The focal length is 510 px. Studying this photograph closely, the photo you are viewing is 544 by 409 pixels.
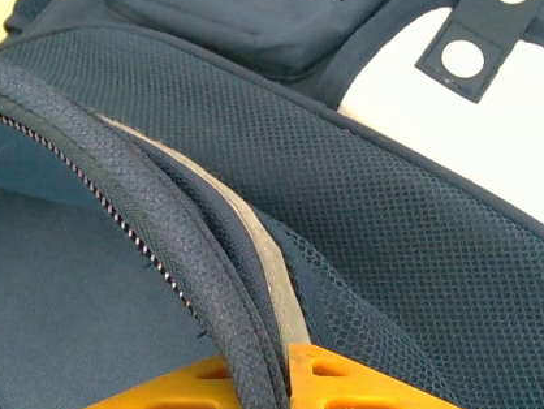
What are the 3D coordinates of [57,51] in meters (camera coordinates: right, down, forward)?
(-0.082, -0.059, 0.194)

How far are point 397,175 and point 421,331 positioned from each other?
0.047m

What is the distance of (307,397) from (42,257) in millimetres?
122

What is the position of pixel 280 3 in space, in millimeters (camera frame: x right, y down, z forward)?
(3, -79, 197)

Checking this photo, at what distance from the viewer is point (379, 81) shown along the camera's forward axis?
17.5 cm

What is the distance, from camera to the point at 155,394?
7.4cm

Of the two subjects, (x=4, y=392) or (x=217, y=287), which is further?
(x=4, y=392)

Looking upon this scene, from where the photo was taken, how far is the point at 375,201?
0.156 metres

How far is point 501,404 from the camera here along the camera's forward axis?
0.442 ft

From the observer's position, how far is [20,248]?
0.167m

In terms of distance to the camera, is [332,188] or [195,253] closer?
[195,253]

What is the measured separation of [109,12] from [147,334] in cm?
14.4

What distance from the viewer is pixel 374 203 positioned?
156mm

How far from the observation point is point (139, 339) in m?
0.151

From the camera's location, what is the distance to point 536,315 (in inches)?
5.55

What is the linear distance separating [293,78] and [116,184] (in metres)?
0.132

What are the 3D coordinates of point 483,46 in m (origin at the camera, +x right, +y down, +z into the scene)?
(0.074, -0.056, 0.177)

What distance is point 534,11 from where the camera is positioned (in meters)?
0.178

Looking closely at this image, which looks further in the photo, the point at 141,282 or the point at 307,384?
the point at 141,282

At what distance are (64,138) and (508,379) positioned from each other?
125mm
